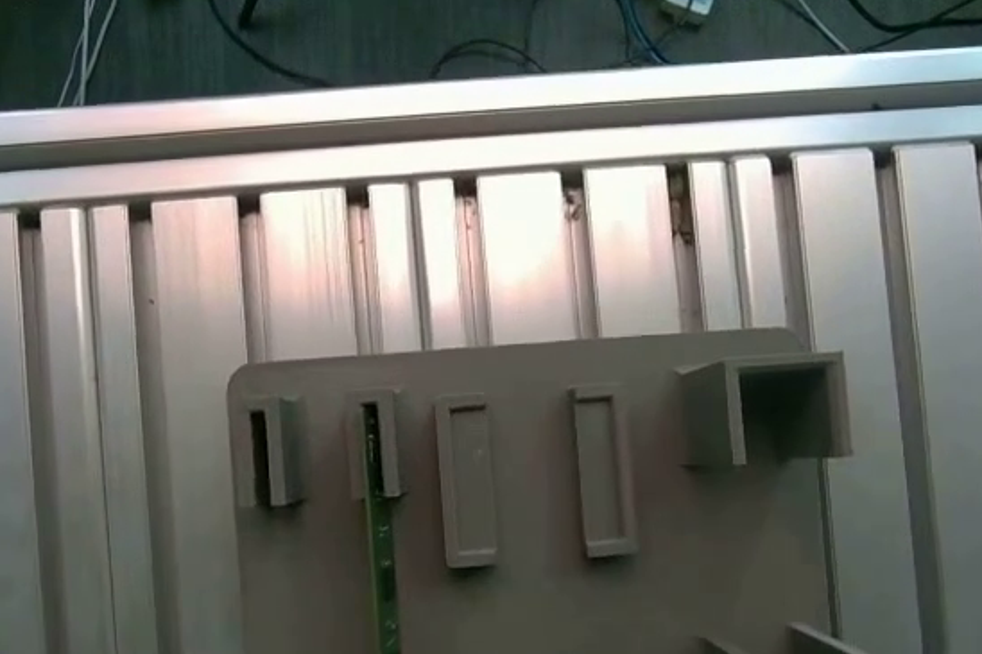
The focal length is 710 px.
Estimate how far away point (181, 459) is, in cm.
25.5
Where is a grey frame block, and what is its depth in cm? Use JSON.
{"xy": [778, 407], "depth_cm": 24.7}
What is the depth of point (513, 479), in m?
0.25
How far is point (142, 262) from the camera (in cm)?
26.3
